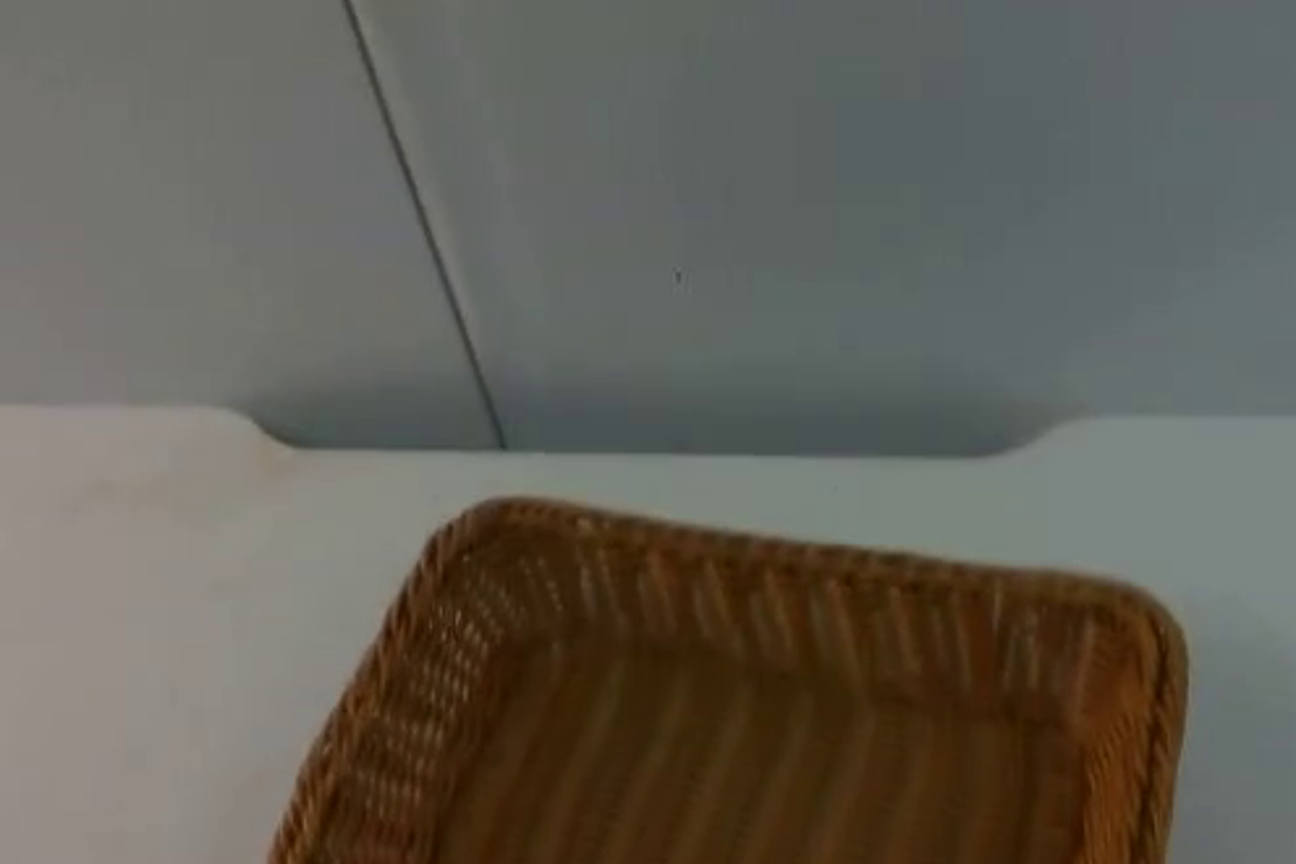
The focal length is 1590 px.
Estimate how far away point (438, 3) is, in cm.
62.7
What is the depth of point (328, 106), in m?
0.670
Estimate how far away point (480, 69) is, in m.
0.647
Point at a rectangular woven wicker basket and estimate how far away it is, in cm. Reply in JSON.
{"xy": [613, 731], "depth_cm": 63.2}
